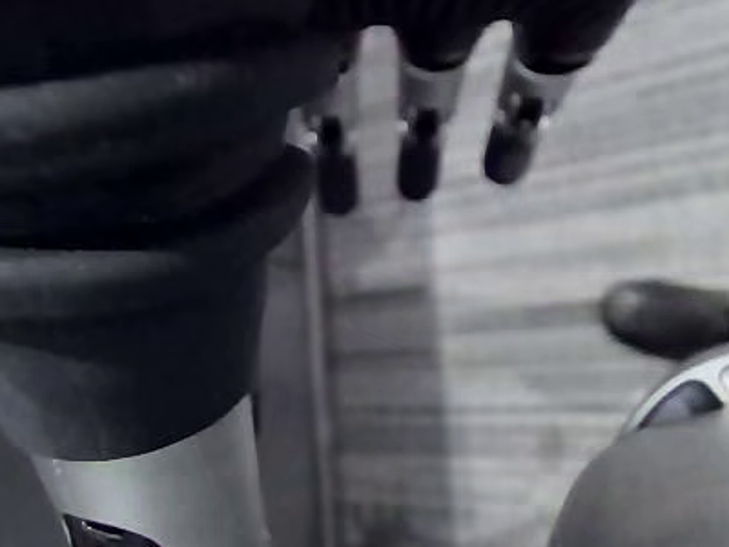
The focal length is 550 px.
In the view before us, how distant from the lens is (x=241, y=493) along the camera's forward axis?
0.080 m

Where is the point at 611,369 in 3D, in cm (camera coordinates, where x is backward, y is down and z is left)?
(-52.3, 9.2, -23.8)

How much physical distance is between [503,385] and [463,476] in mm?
113

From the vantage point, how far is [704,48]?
0.474 m

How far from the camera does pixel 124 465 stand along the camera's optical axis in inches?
2.69

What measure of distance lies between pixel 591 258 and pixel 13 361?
53.8cm

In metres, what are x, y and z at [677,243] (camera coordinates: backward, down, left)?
(-0.492, -0.028, -0.286)

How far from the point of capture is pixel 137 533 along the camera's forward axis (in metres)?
0.076

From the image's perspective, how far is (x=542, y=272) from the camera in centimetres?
55.4

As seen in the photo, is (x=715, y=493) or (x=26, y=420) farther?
(x=715, y=493)

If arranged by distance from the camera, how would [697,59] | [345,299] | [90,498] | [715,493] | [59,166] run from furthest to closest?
[345,299], [697,59], [715,493], [90,498], [59,166]

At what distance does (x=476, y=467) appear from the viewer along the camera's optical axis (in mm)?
594

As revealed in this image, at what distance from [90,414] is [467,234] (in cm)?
55.2

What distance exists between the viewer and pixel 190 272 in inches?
2.21

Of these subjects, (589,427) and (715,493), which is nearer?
(715,493)

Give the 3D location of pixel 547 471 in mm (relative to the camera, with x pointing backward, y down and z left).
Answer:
(-555, 200, -186)

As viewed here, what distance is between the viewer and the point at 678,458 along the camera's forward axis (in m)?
0.160

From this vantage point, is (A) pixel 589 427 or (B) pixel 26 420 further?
(A) pixel 589 427

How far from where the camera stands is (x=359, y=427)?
66.6 centimetres

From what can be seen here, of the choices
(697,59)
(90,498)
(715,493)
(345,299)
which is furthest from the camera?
(345,299)

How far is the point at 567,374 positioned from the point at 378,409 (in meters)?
0.224

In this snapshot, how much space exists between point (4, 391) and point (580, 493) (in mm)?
155

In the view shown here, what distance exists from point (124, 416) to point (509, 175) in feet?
0.397
